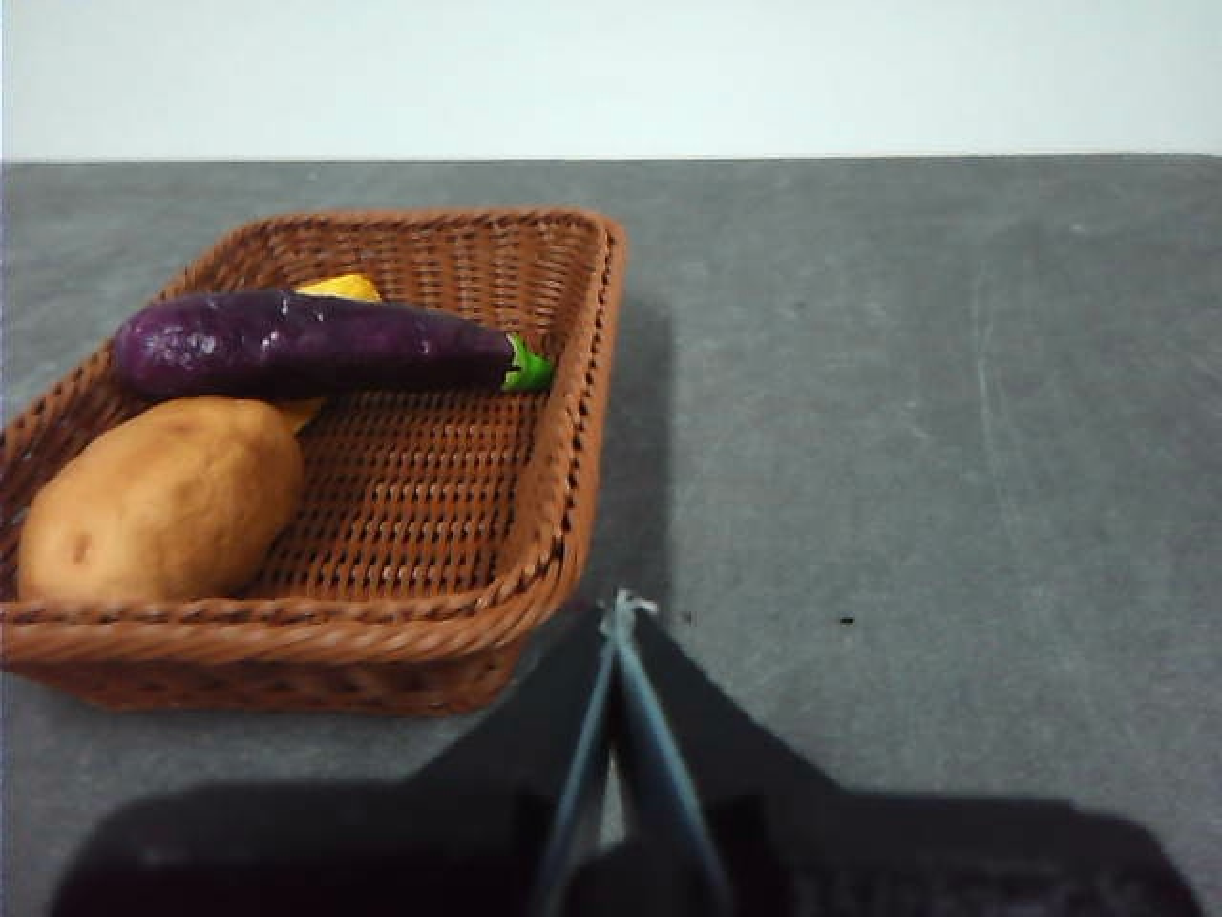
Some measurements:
<question>Working up from the photo's lower edge, would the eggplant be met sooner than the potato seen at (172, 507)?</question>
<answer>no</answer>
<question>If the arm reached for the image centre instead of the eggplant, which way would it need to shift to reach the eggplant, right or left?</question>
<answer>left</answer>
<question>To put the eggplant dead centre, is aiming the camera a bit more to the right the correct fix?</question>
<answer>no</answer>
